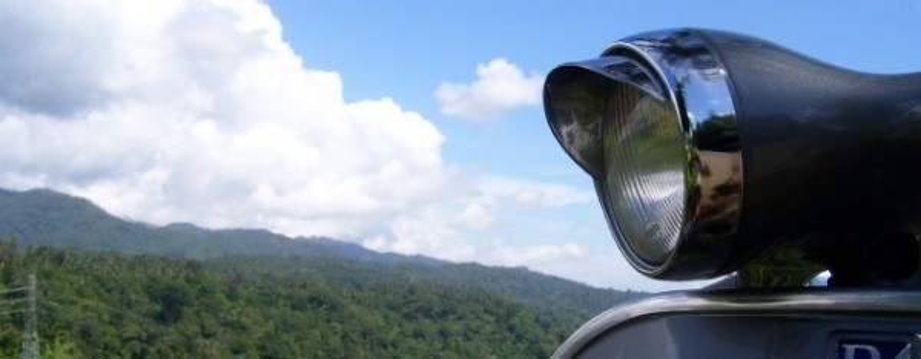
d(the chrome headlight rim at (x=702, y=146), the headlight lens at (x=643, y=172)) ... 0.16 m.
true distance the spot at pixel (x=917, y=220) to the headlight housing at (x=740, y=149) ... 0.15 m.
Euclidean the spot at pixel (x=809, y=224)–the spot at pixel (x=654, y=138) ... 0.14 m.
the headlight lens range from camera ... 1.46 m.
lens-to-headlight housing at (x=740, y=149) distance ... 1.30 m.
the chrome headlight rim distance to camera ... 1.30 m.
distance camera to the spot at pixel (x=654, y=138) ... 1.42 m.
